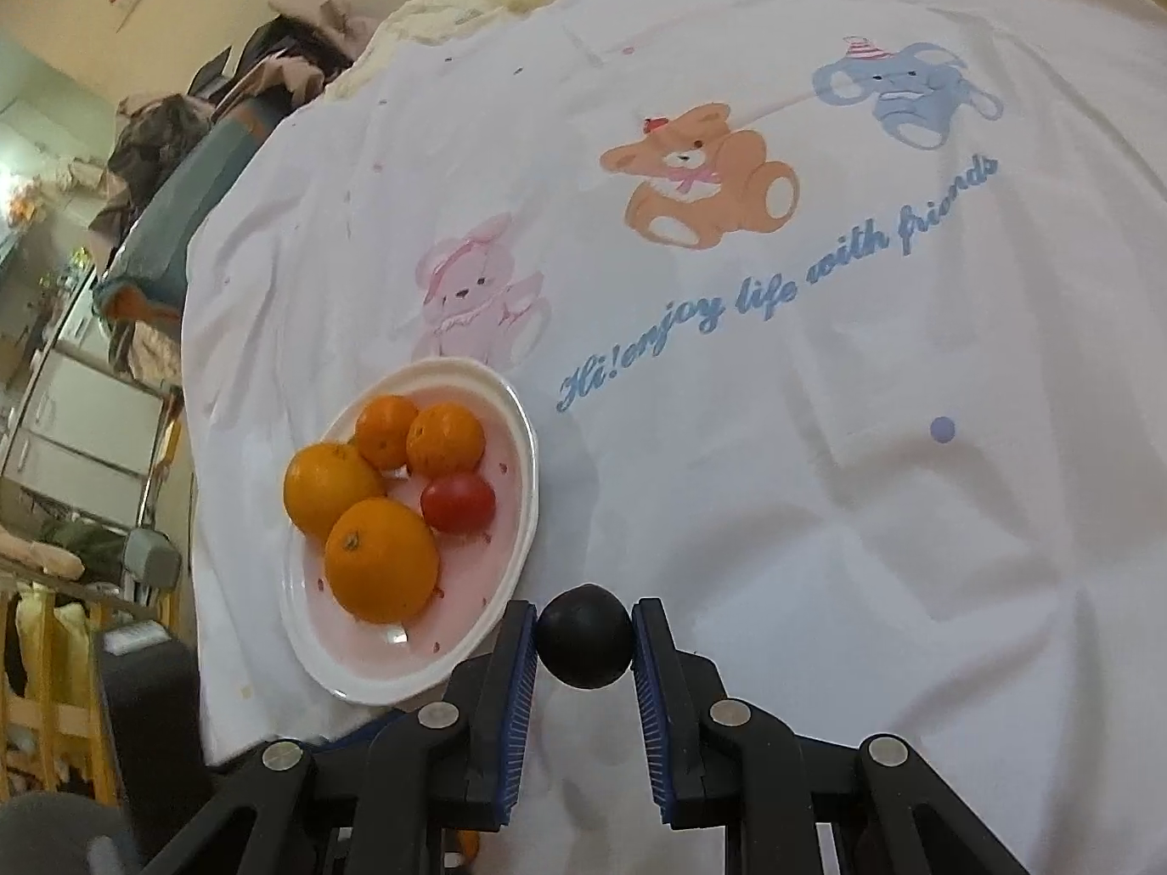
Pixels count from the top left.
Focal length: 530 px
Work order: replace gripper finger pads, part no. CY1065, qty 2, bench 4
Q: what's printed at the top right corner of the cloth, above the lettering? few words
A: a blue cartoon elephant
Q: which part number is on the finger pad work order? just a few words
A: CY1065
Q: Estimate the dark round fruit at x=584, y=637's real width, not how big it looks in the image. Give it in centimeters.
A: 2.3 cm
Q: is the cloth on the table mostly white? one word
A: Yes
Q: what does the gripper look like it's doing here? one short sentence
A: It's holding a small dark round object above the table, near a plate of fruit.
